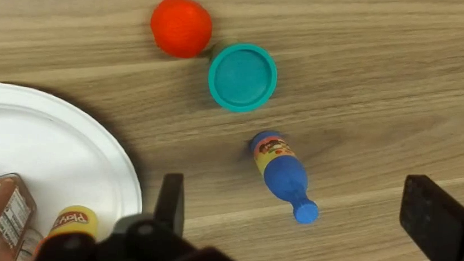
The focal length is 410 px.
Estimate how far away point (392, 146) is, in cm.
40.3
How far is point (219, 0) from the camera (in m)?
0.33
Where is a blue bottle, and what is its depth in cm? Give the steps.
Location: (282, 172)
Endpoints: (267, 187), (304, 168)
Size in pixels = √((304 - 267)² + (187 - 168)²) = 42 px
Physical size ≈ 3.2 cm
Distance = focal length · physical size / size in pixels = 410 · 3.2 / 42 = 31.2 cm
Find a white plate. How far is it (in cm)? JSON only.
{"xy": [42, 130], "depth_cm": 34.1}
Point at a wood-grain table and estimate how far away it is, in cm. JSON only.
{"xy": [176, 137], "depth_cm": 36.6}
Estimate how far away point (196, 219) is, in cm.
40.3
